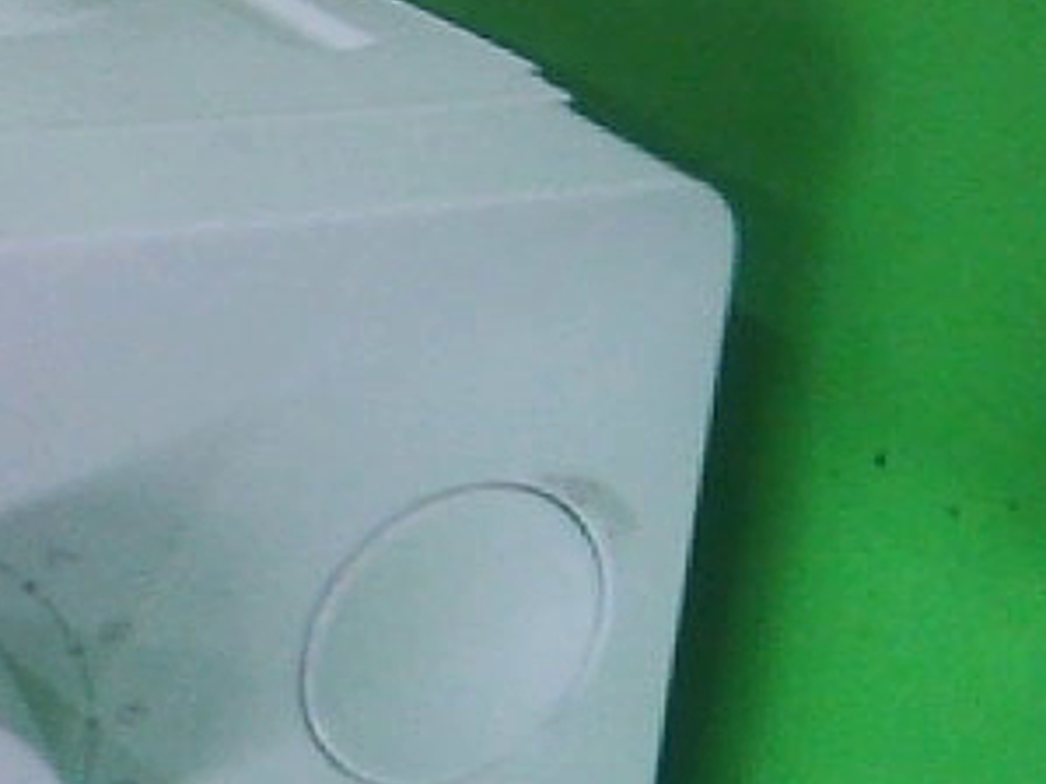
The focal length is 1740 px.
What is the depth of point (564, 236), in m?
0.160
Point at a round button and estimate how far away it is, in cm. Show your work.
Position in the image: (456, 631)
Endpoints: (329, 756), (579, 506)
Span in pixels = √((579 − 329)² + (756 − 506)²) = 354 px
True span ≈ 3.4 cm
Depth = focal length × true span ÷ span in pixels = 1740 × 3.4 ÷ 354 = 16.7 cm
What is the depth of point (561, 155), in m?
0.173
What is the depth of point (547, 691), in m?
0.174
